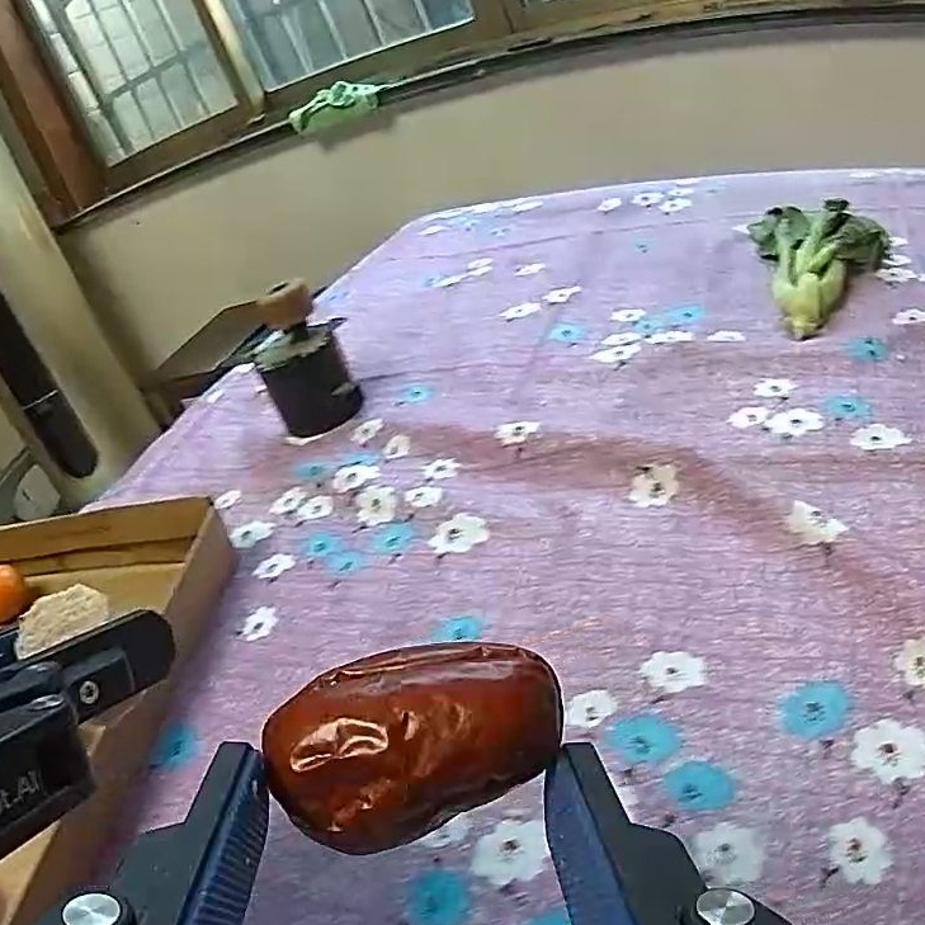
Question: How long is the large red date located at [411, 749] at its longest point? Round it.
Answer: 5 cm

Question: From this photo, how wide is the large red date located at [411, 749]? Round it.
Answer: 3 cm

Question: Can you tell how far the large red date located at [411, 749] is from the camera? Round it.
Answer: 11 cm

